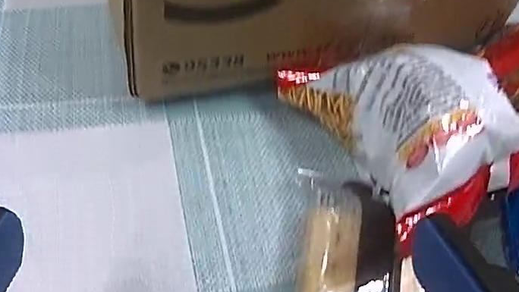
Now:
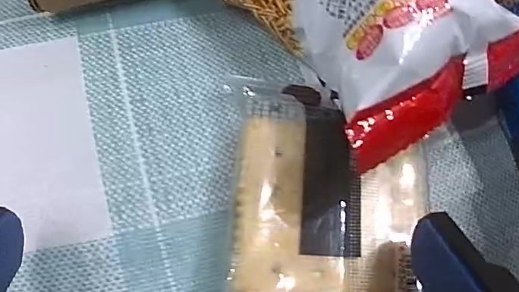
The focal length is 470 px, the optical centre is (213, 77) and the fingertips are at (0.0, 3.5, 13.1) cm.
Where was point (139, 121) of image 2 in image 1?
[221, 202]
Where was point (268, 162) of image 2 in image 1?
[330, 245]
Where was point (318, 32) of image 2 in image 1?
[374, 140]
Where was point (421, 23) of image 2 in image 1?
[458, 141]
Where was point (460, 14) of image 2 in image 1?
[490, 132]
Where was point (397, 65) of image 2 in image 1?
[438, 175]
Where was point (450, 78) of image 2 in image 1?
[478, 183]
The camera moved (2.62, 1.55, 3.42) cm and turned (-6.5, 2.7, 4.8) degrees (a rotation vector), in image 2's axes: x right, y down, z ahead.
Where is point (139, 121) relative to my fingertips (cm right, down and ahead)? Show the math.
Same point in image 1: (221, 202)
Lens distortion: small
Corrected for the turn = (221, 202) rotated by (6.5, -2.7, -4.8) degrees = (207, 146)
Parallax in x = 207 - 139 = 68 px
Pixels from centre = 207 - 213 = -6 px
Depth = (focal length × move right - pixels from centre × move ahead) / parallax = (470 × 2.62 - (-6) × 3.42) / 68 = (1231.4 - (-20.52)) / 68 = 1251.92 / 68 = 18.4 cm
Right of the camera = (x - centre x) × depth / focal length = (139 - 213) × 18.4 / 470 = -2.9 cm
Down from the camera = (y - centre y) × depth / focal length = (121 - 77) × 18.4 / 470 = 1.7 cm
From the fingertips = (right, down, depth) - fingertips = (-2.9, 1.7, 18.4) - (0.0, 3.5, 13.1) = (-2.9, -1.8, 5.3) cm
Between the fingers? no
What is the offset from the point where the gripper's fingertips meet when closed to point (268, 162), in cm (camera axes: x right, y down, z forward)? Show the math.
Same point in image 1: (330, 245)
Lens distortion: too large to triangulate
Estimated depth ≈ 15.0 cm
Right of the camera = (x - centre x) × depth / focal length = (268 - 213) × 15.0 / 470 = 1.8 cm
Down from the camera = (y - centre y) × depth / focal length = (162 - 77) × 15.0 / 470 = 2.7 cm
From the fingertips = (right, down, depth) - fingertips = (1.8, 2.7, 15.0) - (0.0, 3.5, 13.1) = (1.8, -0.8, 1.9) cm
Between the fingers? no
